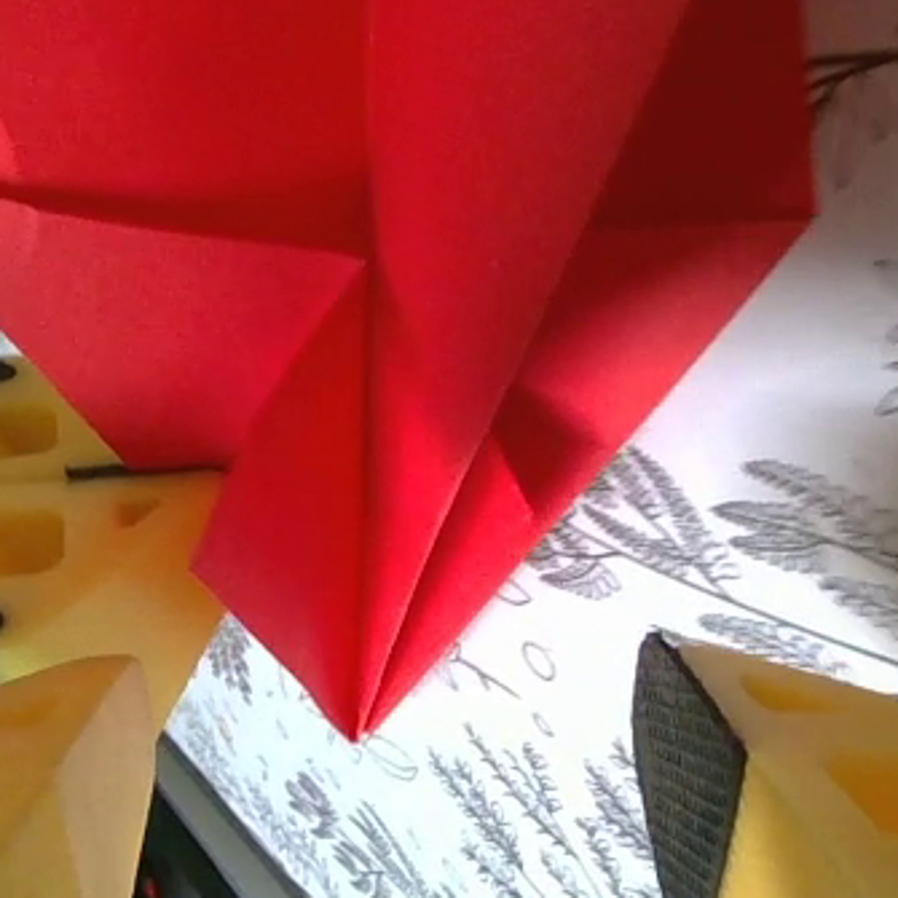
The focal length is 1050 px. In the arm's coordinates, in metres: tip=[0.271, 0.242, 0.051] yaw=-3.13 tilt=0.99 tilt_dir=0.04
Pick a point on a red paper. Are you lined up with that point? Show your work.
Red paper: pixel (331, 73)
Spot straight below the gripper: (704, 535)
Gap right in the image ≈ -0.026 m
Gap up in the image ≈ 0.049 m
Image right, in the arm's axes = (cos(yaw), sin(yaw)) = (cos(-3.13), sin(-3.13)) = (-1.000, -0.012)
Image up, in the arm's axes = (-sin(yaw), cos(yaw)) = (0.012, -1.000)
Move = gap right · image right + gap up · image up = -0.026 · (-1.000, -0.012) + 0.049 · (0.012, -1.000) = (0.027, -0.049) m
New position = tip + move = (0.271, 0.242) + (0.027, -0.049) = (0.298, 0.193) m
Distance to move = √(0.027² + (-0.049)²) = 0.056 m
Lined up (within 0.02 m)? 0.056 ≥ 0.02, so no
